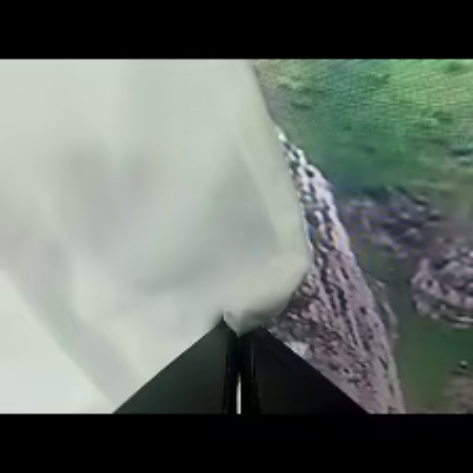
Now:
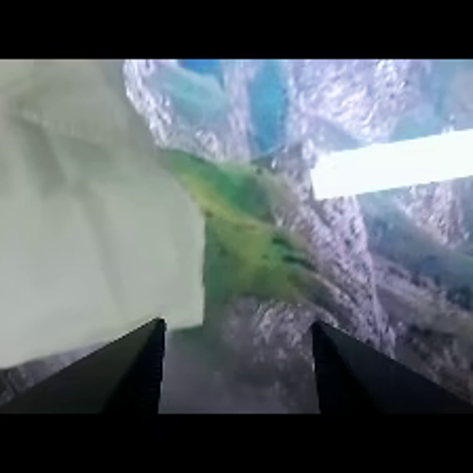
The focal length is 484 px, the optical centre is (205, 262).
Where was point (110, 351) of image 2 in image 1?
on the gripper
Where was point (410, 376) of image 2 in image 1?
on the gripper
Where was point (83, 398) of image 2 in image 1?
on the gripper
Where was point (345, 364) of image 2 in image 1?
on the gripper
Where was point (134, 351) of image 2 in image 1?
on the gripper
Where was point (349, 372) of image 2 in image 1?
on the gripper
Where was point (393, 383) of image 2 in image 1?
on the gripper
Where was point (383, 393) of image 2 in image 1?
on the gripper
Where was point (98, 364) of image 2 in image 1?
on the gripper
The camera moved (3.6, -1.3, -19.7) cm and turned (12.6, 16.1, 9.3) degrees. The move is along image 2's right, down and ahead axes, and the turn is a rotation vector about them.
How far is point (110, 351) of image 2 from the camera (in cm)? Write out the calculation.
Match in image 1: it moves with the camera, so can't triangulate
Estimated depth ≈ 13.2 cm
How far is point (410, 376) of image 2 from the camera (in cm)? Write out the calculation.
Match in image 1: it moves with the camera, so can't triangulate
Estimated depth ≈ 11.6 cm
